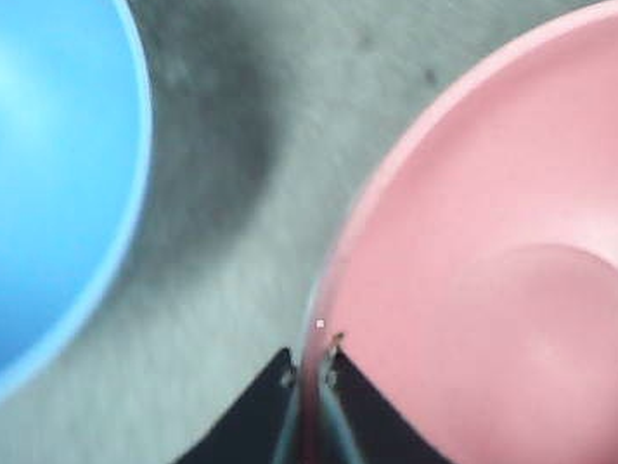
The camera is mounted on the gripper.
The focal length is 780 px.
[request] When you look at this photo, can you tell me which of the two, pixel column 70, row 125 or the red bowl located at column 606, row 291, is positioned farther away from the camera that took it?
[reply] Pixel column 70, row 125.
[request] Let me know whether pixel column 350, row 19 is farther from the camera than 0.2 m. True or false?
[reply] True.
